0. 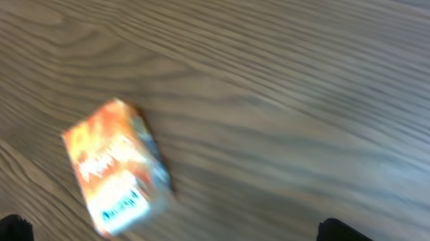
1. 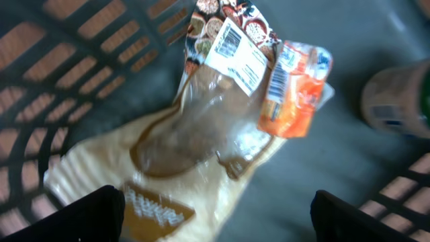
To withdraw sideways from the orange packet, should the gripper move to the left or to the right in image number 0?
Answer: right
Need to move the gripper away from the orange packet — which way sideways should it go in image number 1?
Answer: left
